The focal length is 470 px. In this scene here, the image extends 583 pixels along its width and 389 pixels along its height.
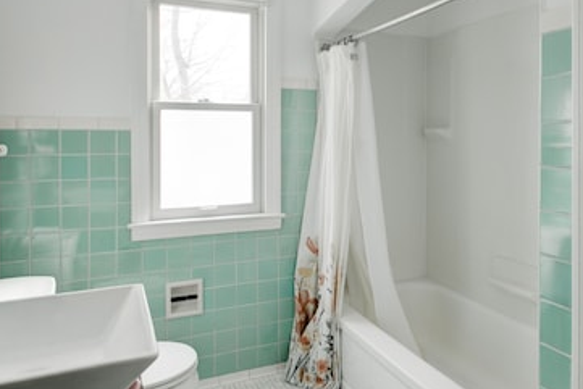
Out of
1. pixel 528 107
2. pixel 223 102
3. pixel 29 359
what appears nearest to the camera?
pixel 29 359

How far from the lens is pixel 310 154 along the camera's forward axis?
2.79m

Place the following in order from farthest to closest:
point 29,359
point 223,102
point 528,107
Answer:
point 223,102 → point 528,107 → point 29,359

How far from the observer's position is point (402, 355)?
6.88 ft

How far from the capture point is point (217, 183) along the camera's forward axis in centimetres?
274

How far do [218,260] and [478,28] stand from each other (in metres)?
1.97

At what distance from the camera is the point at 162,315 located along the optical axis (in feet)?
8.58

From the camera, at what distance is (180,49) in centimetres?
257

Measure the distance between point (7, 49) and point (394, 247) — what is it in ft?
7.89

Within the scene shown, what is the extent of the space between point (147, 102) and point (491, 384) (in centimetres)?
235

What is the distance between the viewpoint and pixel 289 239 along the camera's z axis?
2812 mm

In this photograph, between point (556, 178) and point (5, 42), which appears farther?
point (5, 42)

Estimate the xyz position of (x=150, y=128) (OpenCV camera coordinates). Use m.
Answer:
(-0.75, -0.37, 2.55)

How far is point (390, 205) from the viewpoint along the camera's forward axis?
3.01 metres

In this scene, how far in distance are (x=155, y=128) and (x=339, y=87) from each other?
1020mm

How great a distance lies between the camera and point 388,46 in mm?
2852

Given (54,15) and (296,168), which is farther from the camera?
(296,168)

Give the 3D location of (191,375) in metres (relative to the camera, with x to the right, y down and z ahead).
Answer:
(-0.40, 0.73, 2.04)

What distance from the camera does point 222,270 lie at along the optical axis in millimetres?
2702

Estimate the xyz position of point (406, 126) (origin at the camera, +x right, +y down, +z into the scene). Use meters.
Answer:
(0.76, -0.45, 2.97)

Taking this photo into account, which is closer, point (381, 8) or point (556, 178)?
point (556, 178)

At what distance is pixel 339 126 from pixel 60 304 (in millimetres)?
1617

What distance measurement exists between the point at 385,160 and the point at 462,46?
2.78 feet
